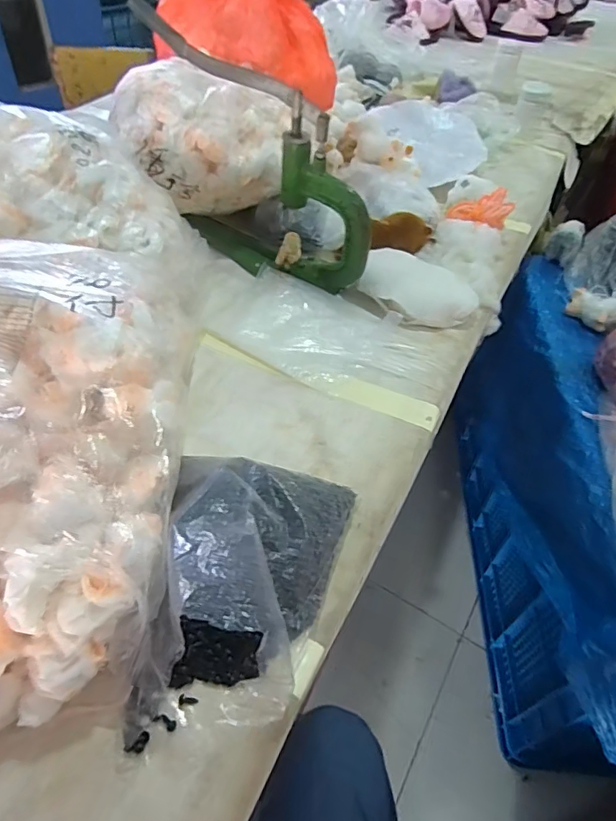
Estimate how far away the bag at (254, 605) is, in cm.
39.3
